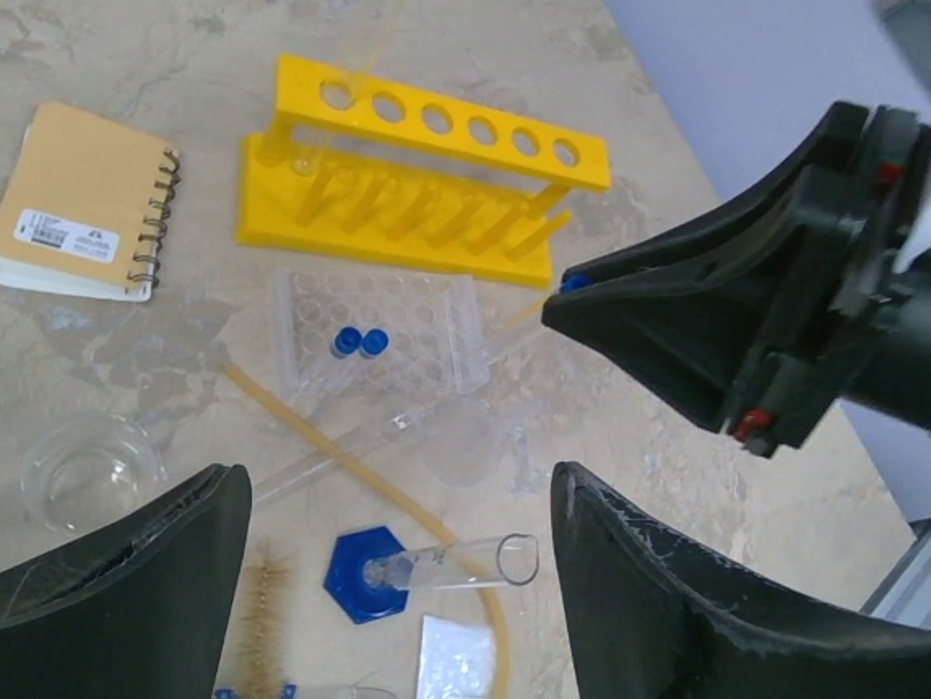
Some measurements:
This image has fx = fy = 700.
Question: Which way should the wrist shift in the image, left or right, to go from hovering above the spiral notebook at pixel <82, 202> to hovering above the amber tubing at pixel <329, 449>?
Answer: right

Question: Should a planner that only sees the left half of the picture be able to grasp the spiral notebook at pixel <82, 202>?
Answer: yes

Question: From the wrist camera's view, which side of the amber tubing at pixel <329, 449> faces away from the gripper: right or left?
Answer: left

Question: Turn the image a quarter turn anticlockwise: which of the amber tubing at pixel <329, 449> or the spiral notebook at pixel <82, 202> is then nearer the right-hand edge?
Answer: the amber tubing

